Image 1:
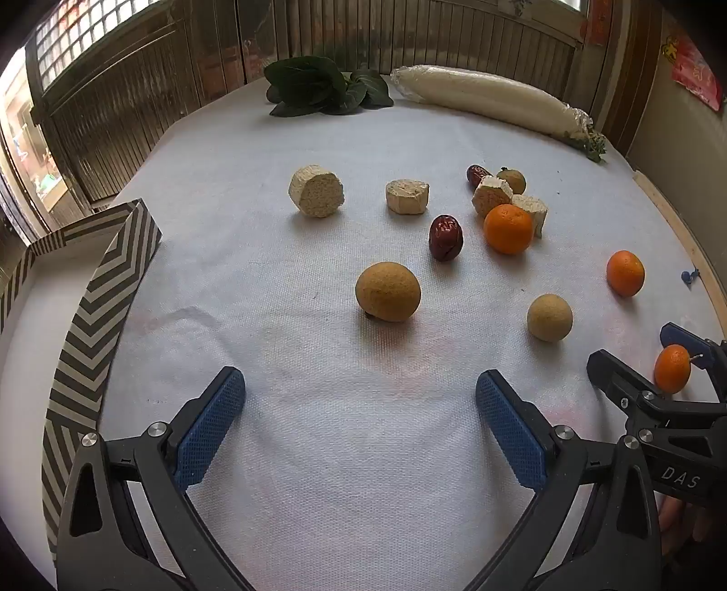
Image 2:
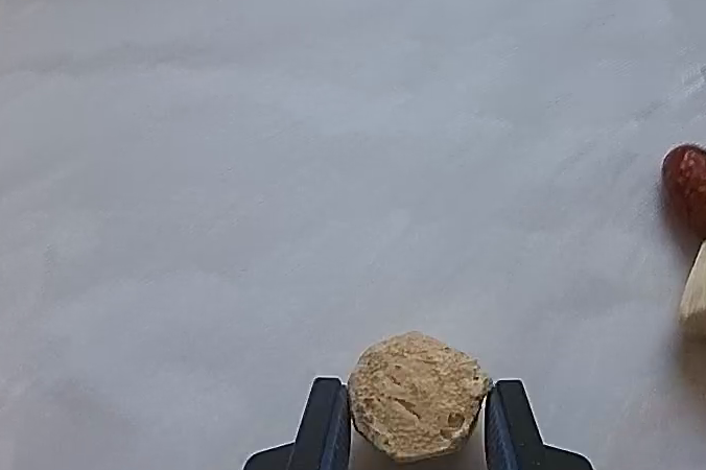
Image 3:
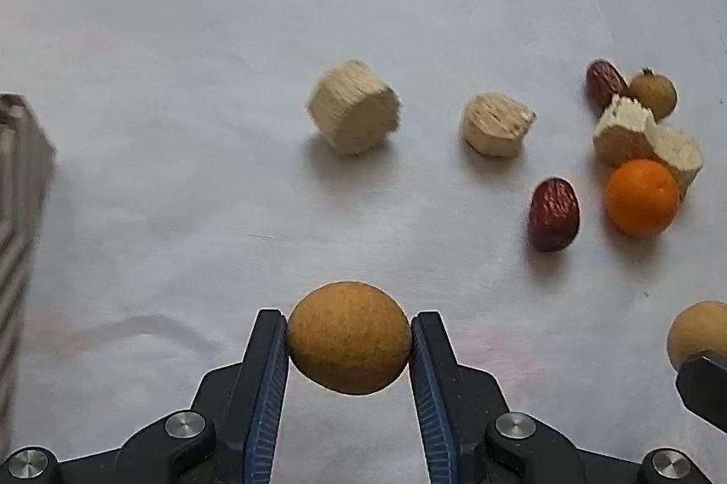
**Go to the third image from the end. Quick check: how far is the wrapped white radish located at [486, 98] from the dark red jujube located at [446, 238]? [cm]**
around 30.1 centimeters

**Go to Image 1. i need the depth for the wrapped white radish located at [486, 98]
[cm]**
around 27.6 centimeters

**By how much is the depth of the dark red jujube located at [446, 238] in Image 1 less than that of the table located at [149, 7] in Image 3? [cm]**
9.0 centimeters

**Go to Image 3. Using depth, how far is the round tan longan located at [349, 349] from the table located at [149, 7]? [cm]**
around 19.8 centimeters

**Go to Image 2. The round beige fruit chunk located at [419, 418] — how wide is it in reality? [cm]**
around 2.5 centimeters

